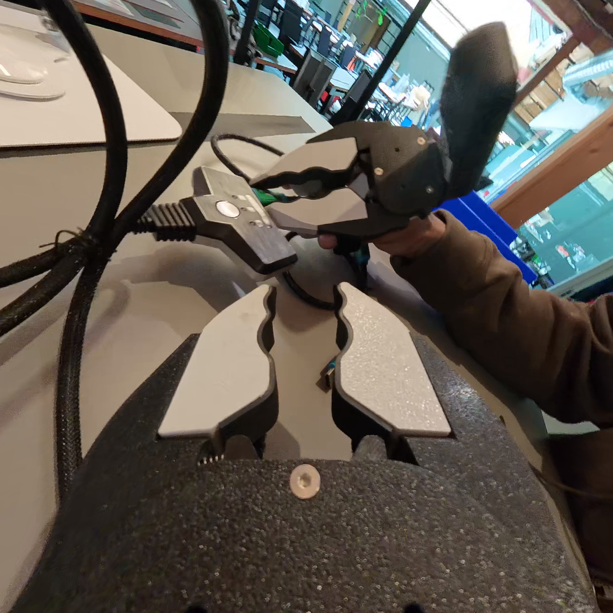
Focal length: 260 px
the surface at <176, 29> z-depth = 1.43 metres.
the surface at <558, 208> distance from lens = 3.87 metres.
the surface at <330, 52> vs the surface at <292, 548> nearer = The surface at <292, 548>.
